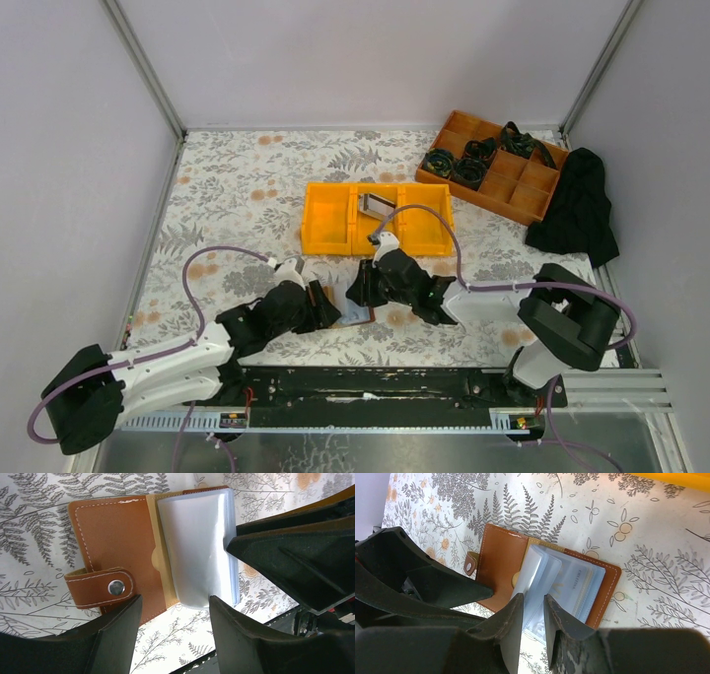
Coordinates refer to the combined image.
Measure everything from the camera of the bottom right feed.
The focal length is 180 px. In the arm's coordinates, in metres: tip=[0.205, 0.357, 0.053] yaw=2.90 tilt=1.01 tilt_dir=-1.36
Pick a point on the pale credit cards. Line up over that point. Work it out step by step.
Pale credit cards: at (573, 585)
Going straight down, the gripper lands at: (533, 597)
Gap right in the image ≈ 0.028 m
Gap up in the image ≈ 0.009 m
Image right, in the arm's axes = (cos(yaw), sin(yaw)) = (cos(2.90), sin(2.90)) = (-0.971, 0.239)
Image up, in the arm's axes = (-sin(yaw), cos(yaw)) = (-0.239, -0.971)
Move = gap right × image right + gap up × image up = 0.028 × (-0.971, 0.239) + 0.009 × (-0.239, -0.971) = (-0.029, -0.002) m
Goal = tip + move = (0.205, 0.357) + (-0.029, -0.002) = (0.176, 0.355) m
Length of the move = √((-0.029)² + (-0.002)²) = 0.029 m
Lined up to begin with (within 0.02 m)? 0.029 ≥ 0.02, so no
